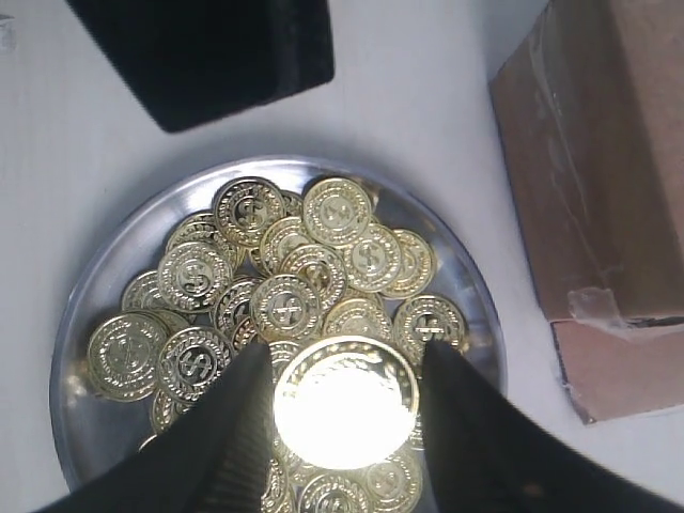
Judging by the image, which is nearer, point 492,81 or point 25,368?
point 25,368

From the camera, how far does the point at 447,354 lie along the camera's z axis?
0.11 meters

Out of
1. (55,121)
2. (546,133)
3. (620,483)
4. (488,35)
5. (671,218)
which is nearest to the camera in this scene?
(620,483)

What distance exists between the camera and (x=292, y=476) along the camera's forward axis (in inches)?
9.40

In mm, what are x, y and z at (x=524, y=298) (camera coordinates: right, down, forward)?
(93, 32, 268)

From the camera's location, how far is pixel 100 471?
0.23 metres

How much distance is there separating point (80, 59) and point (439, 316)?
21.9 centimetres

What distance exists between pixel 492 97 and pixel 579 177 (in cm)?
8.5

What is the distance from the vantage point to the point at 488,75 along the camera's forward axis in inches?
11.23

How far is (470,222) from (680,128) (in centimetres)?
11.1

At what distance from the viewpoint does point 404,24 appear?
0.938 feet

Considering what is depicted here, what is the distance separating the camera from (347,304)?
253 mm

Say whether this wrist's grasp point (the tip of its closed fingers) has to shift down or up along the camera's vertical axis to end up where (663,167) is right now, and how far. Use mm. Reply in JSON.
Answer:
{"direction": "up", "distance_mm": 56}

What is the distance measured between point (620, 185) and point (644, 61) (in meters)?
0.04

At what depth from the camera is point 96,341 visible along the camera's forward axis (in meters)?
0.23

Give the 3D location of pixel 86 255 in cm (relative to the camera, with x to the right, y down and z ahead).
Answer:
(-11.9, 0.9, 24.9)

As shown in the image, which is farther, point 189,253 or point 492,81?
point 492,81

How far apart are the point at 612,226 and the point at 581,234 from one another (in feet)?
0.07

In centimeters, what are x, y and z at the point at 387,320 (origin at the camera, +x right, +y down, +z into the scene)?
(2.3, 4.0, 25.3)

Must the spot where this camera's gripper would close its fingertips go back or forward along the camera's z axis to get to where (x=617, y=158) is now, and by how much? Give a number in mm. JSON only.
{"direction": "forward", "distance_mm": 69}

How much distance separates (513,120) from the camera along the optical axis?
0.26m

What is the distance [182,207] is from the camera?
0.822 ft

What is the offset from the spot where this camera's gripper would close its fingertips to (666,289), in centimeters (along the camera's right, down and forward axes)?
(10.6, -1.6, 5.6)

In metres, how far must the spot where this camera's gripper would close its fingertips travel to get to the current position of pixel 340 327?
0.13

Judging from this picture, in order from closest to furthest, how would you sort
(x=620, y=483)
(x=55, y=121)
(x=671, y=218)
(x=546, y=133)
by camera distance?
(x=620, y=483), (x=671, y=218), (x=546, y=133), (x=55, y=121)

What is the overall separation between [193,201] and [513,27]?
19.5 centimetres

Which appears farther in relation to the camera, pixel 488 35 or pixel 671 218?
pixel 488 35
